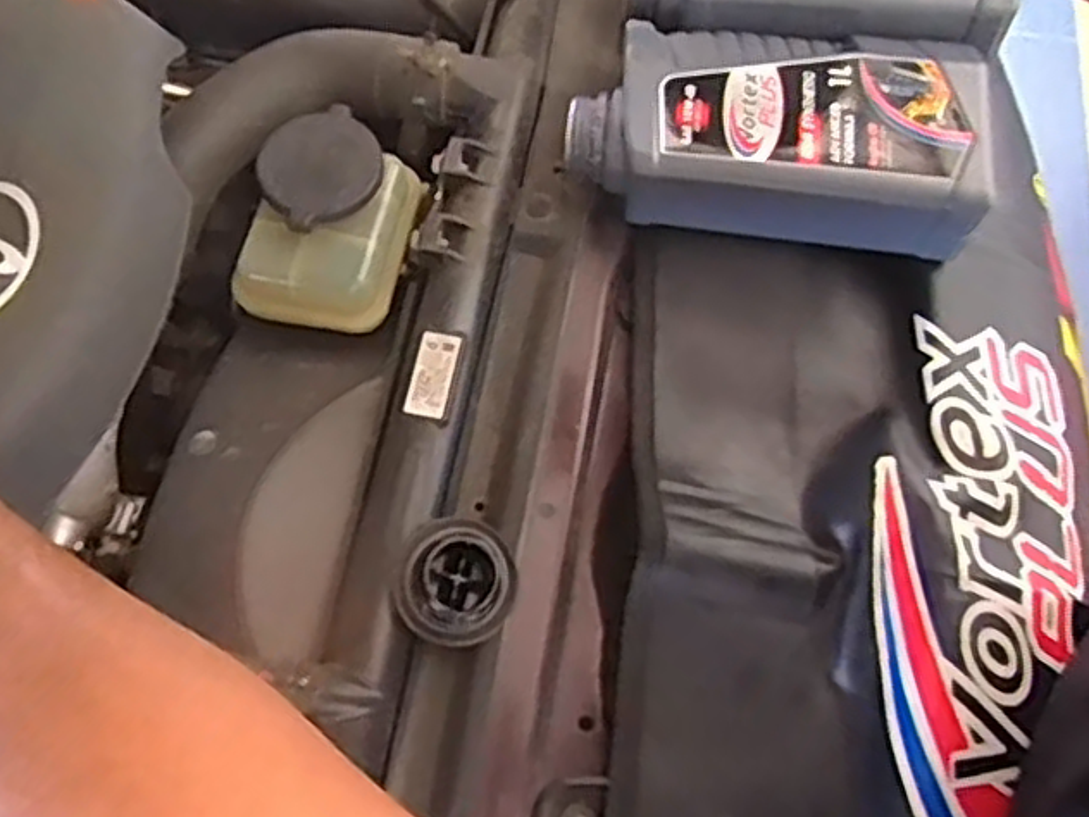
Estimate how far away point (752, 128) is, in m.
0.496
